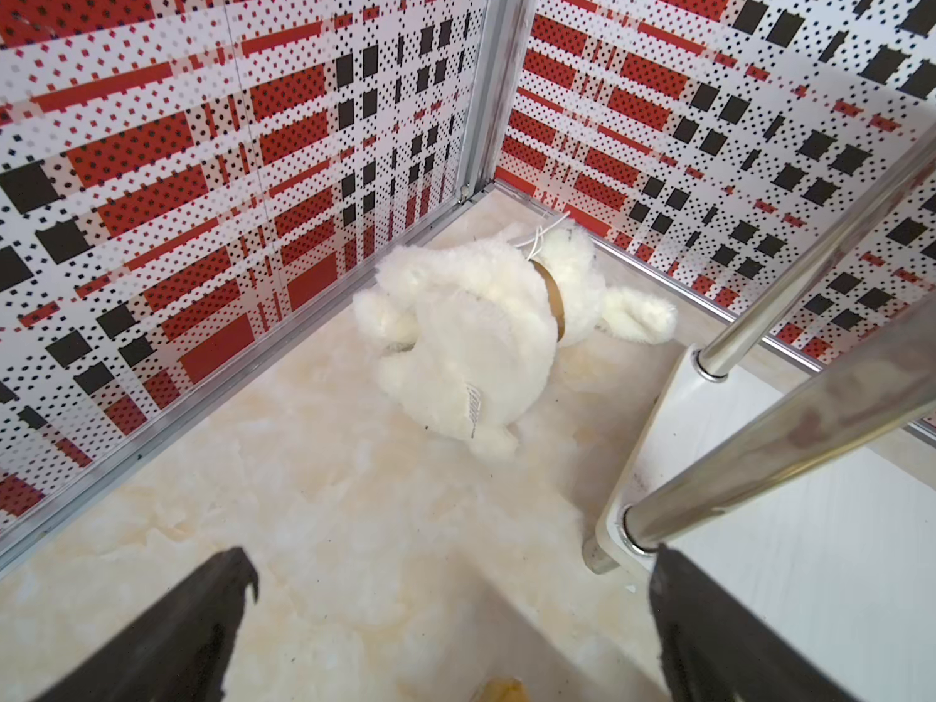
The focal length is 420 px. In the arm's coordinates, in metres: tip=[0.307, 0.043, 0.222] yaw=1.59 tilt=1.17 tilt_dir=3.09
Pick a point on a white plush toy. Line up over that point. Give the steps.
White plush toy: pixel (468, 312)
Going straight down, the gripper lands at: (384, 656)
Offset right in the picture ≈ 0.034 m
Offset up in the picture ≈ 0.166 m
Picture right, in the arm's axes = (cos(yaw), sin(yaw)) = (cos(1.59), sin(1.59)) = (-0.019, 1.000)
Picture up, in the arm's axes = (-sin(yaw), cos(yaw)) = (-1.000, -0.019)
Move = offset right · picture right + offset up · picture up = 0.034 · (-0.019, 1.000) + 0.166 · (-1.000, -0.019) = (-0.167, 0.031) m
Target = tip + move = (0.307, 0.043) + (-0.167, 0.031) = (0.140, 0.074) m
Length of the move = √((-0.167)² + 0.031²) = 0.170 m
Lined up to begin with (within 0.02 m)? 0.170 ≥ 0.02, so no
